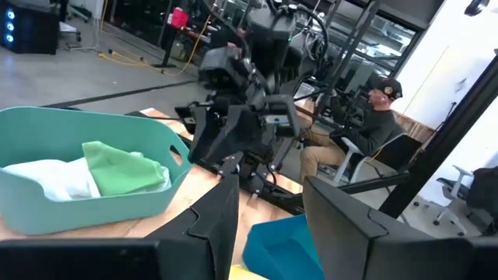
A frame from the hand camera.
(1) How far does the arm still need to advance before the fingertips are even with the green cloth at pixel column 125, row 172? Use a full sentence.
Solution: Only counting the approach direction, the green cloth at pixel column 125, row 172 is forward of the fingertip plane by 29 centimetres.
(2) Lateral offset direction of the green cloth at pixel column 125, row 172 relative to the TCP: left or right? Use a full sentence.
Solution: To bring the tool in line with the green cloth at pixel column 125, row 172, nudge it left.
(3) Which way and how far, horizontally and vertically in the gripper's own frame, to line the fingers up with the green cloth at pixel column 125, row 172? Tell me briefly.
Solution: The gripper should go 23 centimetres left and 14 centimetres down.
